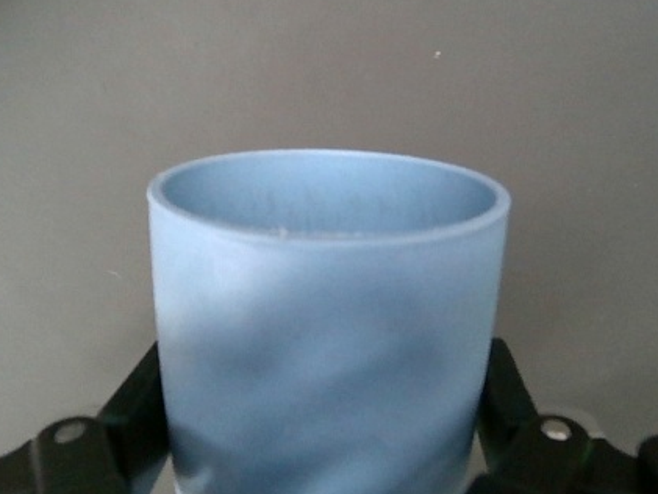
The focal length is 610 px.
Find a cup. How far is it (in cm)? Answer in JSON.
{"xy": [327, 279], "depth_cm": 9.4}
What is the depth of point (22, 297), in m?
0.710
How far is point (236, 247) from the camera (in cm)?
9.5
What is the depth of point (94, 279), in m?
0.675
